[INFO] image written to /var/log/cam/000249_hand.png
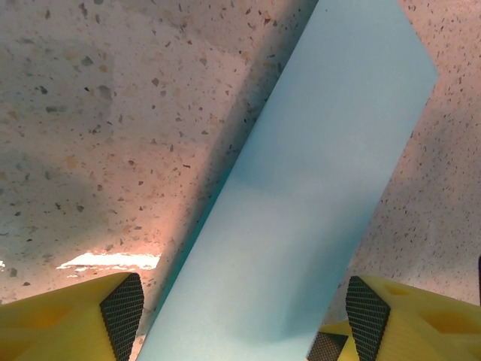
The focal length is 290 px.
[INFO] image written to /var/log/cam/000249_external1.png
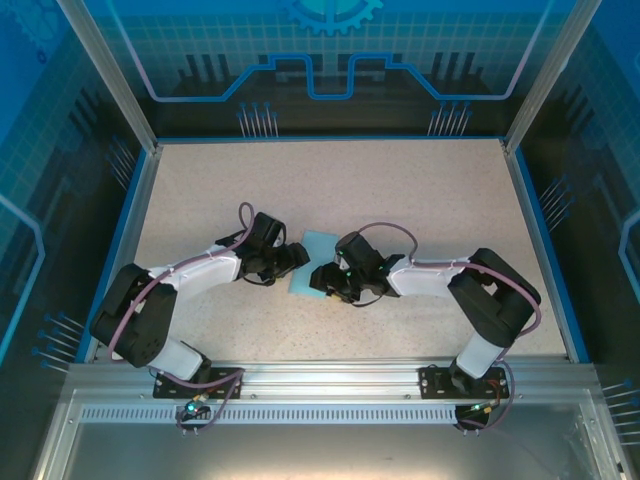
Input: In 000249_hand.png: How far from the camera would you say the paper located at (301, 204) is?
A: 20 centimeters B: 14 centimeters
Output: B: 14 centimeters
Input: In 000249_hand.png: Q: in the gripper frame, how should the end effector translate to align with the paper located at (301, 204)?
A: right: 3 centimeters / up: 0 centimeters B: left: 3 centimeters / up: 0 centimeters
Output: A: right: 3 centimeters / up: 0 centimeters
